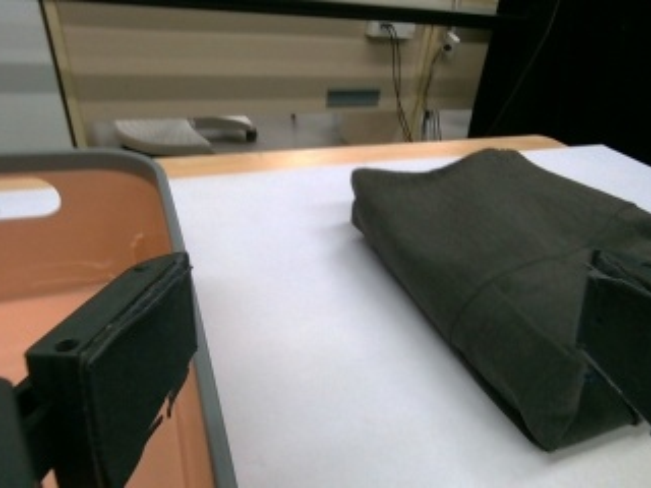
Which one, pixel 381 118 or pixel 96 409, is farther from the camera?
pixel 381 118

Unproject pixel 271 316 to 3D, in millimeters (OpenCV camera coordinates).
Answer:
(-33, 45, 276)

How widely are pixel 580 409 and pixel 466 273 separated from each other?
88 mm

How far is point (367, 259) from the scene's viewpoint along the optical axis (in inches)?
13.28

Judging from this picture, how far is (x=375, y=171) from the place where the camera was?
34.4 centimetres

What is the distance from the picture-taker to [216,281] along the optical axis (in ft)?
0.98

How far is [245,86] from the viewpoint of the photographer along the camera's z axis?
1433 millimetres

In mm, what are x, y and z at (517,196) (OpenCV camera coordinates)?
(141, -35, 317)

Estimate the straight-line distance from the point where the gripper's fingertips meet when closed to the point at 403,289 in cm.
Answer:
20.2

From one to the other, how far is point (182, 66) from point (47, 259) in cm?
122.4

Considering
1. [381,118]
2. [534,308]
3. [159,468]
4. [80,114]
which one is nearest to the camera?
[159,468]

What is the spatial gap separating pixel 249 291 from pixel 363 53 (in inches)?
55.52

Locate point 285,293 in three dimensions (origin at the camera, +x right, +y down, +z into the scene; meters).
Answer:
(-0.026, 0.033, 0.295)

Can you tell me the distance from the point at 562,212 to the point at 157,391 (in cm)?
30.6

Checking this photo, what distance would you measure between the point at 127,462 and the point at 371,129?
6.459 feet

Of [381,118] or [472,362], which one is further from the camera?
[381,118]

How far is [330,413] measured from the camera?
0.22 metres

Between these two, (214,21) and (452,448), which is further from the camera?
(214,21)

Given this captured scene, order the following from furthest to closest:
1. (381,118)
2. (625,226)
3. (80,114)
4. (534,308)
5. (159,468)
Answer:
(381,118)
(80,114)
(625,226)
(534,308)
(159,468)

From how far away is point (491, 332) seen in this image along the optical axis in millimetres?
226

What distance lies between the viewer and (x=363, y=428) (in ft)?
0.71

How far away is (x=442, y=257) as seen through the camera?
26.8 cm

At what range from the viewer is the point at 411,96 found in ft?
5.46

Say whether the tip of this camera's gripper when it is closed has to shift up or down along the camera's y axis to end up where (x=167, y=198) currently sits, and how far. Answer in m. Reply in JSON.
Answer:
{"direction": "up", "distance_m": 0.029}

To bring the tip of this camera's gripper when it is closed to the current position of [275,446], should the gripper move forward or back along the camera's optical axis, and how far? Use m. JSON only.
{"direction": "forward", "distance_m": 0.091}

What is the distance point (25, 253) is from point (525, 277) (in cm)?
28.2

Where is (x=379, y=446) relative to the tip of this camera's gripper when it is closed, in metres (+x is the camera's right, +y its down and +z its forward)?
(0.012, 0.088, 0.095)
